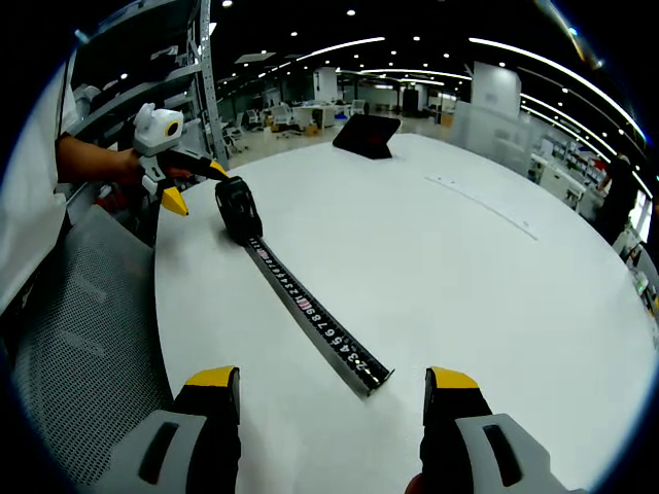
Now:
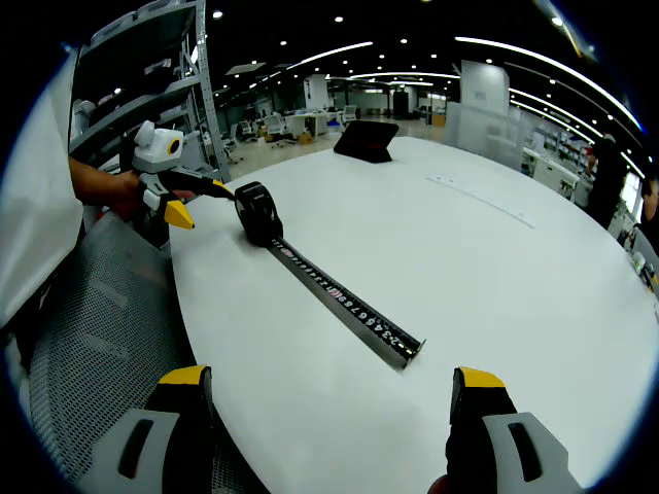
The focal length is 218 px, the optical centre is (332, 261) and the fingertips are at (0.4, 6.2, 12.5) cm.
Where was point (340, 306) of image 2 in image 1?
[306, 320]
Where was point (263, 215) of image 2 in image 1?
[240, 213]
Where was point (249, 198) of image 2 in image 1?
[228, 193]
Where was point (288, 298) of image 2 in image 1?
[257, 305]
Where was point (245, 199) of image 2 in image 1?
[224, 194]
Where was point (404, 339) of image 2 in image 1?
[372, 365]
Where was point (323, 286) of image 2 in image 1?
[293, 295]
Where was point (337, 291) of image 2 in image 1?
[306, 302]
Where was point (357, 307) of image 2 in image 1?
[325, 322]
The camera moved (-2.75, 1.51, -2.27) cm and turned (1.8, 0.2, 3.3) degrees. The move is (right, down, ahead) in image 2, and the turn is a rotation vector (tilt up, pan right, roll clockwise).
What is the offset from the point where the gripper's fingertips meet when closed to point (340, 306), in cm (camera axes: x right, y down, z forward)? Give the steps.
Match in image 1: (306, 320)
Lens distortion: small
Without the rotation = (306, 320) rotated by (-1.8, -0.2, -3.3) degrees = (309, 329)
Parallax in x = 309 − 340 = -31 px
Pixels from centre = 309 − 332 = -23 px
Depth = (focal length × move right − pixels from centre × move ahead) ÷ parallax = (218 × (-2.75) − (-23) × (-2.27)) ÷ (-31) = (-599.5 − 52.21) ÷ (-31) = -651.71 ÷ (-31) = 21.0 cm
Right of the camera = (x − centre x) × depth ÷ focal length = (340 − 332) × 21.0 ÷ 218 = 0.8 cm
Down from the camera = (y − centre y) × depth ÷ focal length = (306 − 261) × 21.0 ÷ 218 = 4.3 cm
Offset = (right, down, depth) − fingertips = (0.8, 4.3, 21.0) − (0.4, 6.2, 12.5) = (0.4, -1.9, 8.5) cm
Is that point where the fingertips would close? no
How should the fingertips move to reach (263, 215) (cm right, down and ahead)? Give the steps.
Match in image 1: (240, 213)
Lens distortion: too large to triangulate
Estimated depth ≈ 29.1 cm
Right of the camera ≈ -9.7 cm
Down from the camera ≈ -6.4 cm
Offset = (right, down, depth) − fingertips = (-9.7, -6.4, 29.1) − (0.4, 6.2, 12.5) = (-10.1, -12.6, 16.6) cm
Is that point where the fingertips would close? no
